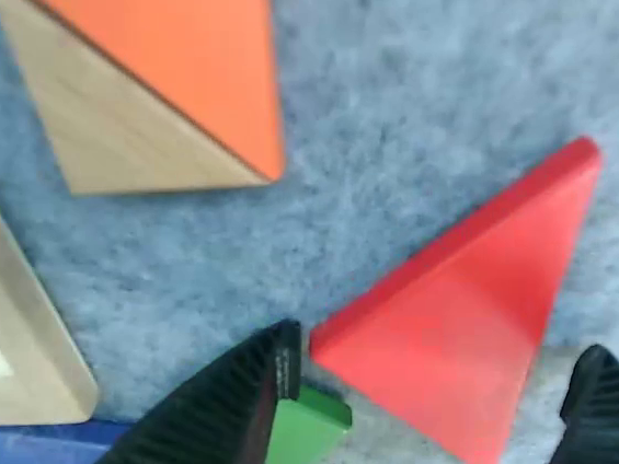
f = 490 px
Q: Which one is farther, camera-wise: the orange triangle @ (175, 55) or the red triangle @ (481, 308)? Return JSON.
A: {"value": "red triangle"}
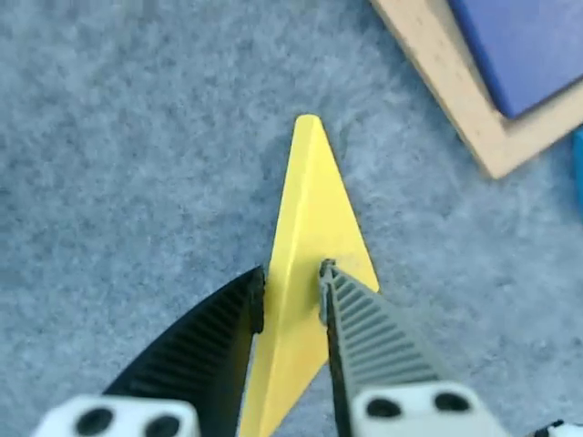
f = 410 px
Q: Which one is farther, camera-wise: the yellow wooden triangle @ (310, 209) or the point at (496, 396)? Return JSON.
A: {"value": "point at (496, 396)"}
